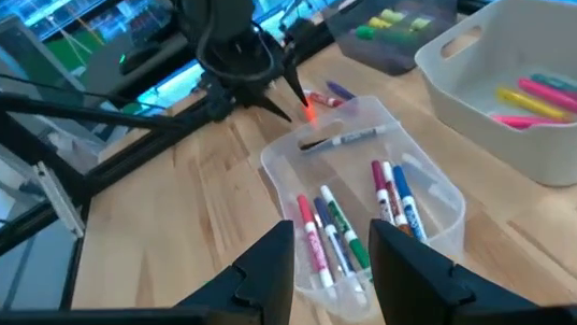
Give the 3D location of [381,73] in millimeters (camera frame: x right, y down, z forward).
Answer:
(145, -137, 536)

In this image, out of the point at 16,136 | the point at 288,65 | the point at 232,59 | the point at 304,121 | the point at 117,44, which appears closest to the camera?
the point at 232,59

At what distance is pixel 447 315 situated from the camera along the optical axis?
0.06 metres

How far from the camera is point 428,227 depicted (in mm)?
322

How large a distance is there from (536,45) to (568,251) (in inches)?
9.47

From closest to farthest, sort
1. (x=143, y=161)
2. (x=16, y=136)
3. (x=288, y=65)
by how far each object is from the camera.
1. (x=288, y=65)
2. (x=16, y=136)
3. (x=143, y=161)

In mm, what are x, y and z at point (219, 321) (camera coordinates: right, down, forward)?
(-8, 18, 39)

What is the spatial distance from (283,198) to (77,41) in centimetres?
319.8

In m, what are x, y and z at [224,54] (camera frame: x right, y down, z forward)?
(-0.076, -0.129, 0.422)

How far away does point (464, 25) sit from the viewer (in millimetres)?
387

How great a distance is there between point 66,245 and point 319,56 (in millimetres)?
564

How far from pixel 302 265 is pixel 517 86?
31.8 cm

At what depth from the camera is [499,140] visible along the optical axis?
316 mm

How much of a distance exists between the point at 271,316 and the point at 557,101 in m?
0.41

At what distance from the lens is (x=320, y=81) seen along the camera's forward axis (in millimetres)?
602

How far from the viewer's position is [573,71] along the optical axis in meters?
0.35

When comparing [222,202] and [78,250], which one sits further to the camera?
[78,250]

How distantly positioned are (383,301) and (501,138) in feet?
0.93

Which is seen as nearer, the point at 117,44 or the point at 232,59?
the point at 232,59

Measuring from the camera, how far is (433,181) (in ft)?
1.17

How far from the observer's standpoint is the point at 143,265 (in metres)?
0.47

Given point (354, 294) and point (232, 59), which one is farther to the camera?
point (232, 59)

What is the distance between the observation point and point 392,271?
0.265 feet
